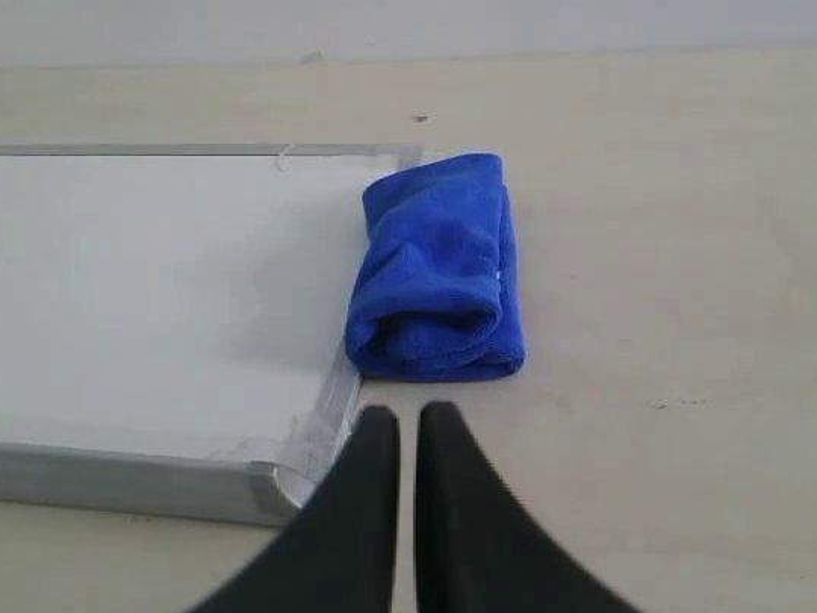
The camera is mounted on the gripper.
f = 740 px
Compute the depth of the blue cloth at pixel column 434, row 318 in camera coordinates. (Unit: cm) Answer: 34.8
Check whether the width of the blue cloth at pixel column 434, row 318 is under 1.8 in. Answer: Nope.
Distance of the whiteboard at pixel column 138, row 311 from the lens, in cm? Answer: 41.7
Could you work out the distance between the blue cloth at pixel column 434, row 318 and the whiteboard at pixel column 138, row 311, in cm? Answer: 17.7
